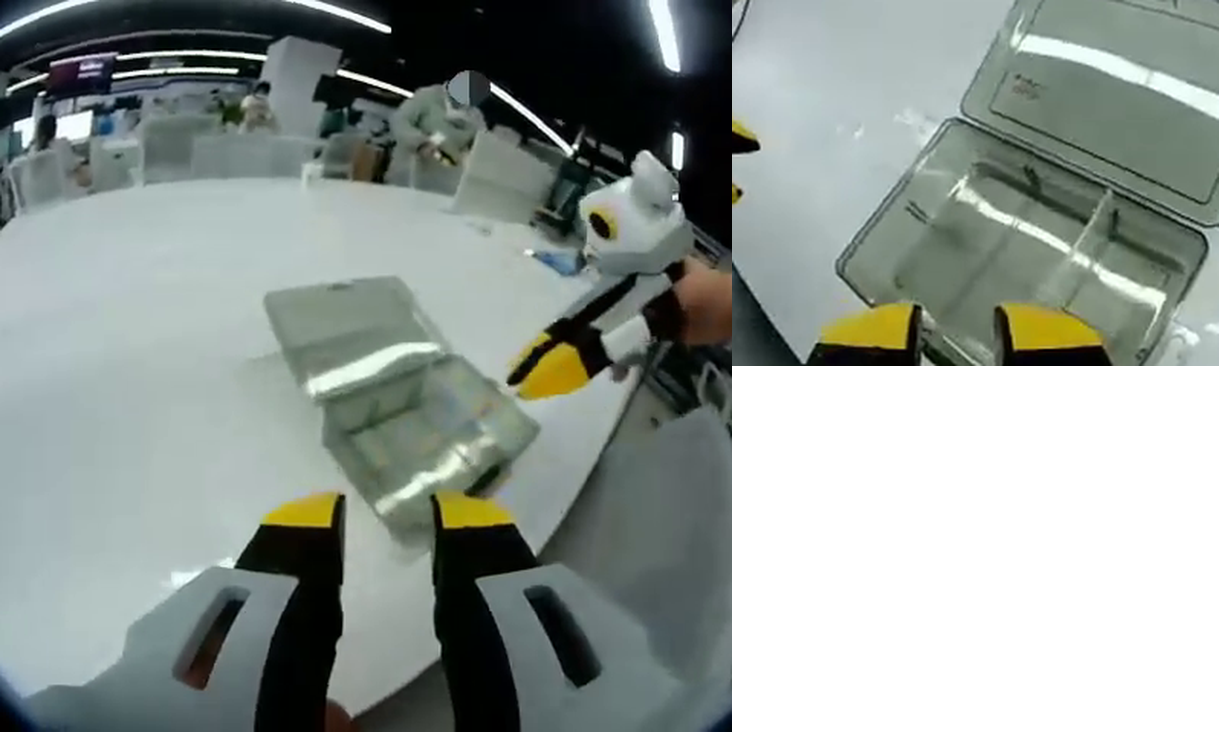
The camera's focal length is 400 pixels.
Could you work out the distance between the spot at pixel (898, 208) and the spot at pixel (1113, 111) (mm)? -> about 134 millimeters
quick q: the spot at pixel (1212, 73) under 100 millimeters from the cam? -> no
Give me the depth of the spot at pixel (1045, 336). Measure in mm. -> about 95 millimeters
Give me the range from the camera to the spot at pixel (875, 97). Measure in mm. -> about 338 millimeters
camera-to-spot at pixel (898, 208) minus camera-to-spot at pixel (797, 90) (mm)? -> about -153 millimeters
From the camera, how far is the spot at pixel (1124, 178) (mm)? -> about 198 millimeters
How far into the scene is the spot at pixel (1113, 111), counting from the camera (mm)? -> about 208 millimeters
